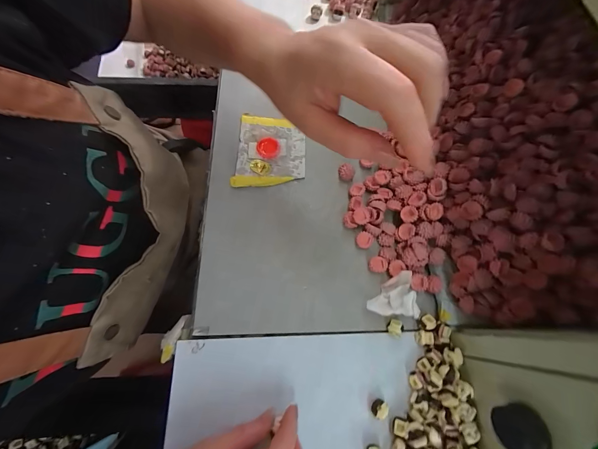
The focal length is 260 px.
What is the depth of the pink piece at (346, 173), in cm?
33.4
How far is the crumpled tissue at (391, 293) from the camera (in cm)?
28.0
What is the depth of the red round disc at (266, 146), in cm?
34.4
